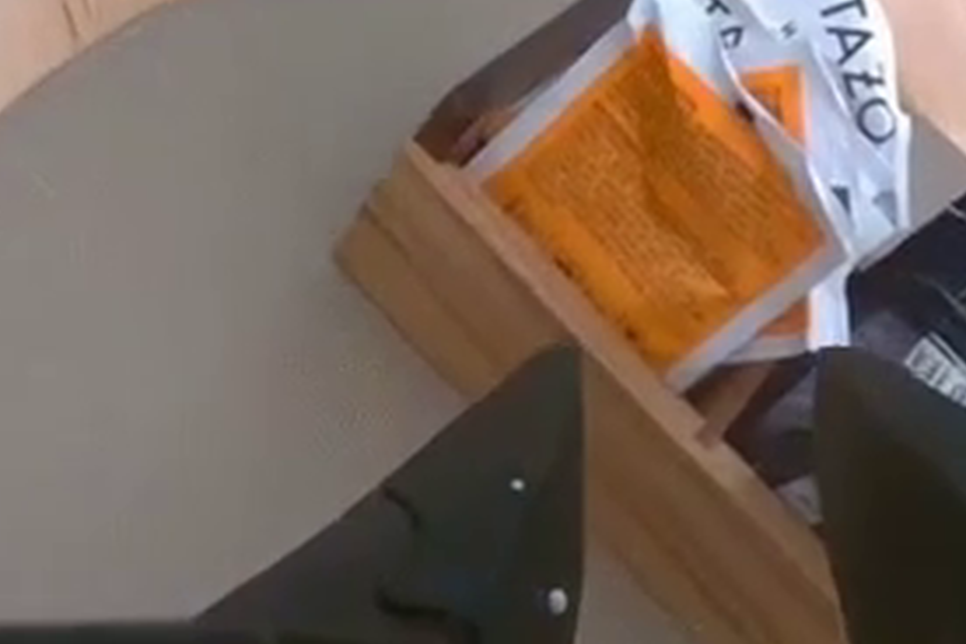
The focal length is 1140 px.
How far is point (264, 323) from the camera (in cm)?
24.1
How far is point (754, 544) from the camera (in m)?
0.226
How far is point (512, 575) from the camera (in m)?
0.064
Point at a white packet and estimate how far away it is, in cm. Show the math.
Pixel: (642, 169)
Opposite edges: (569, 68), (793, 300)
Size in pixels = √((793 − 569)² + (300 − 68)²) = 322 px
Physical size ≈ 6.4 cm
Depth = focal length × physical size ÷ size in pixels = 1140 × 6.4 ÷ 322 = 22.7 cm
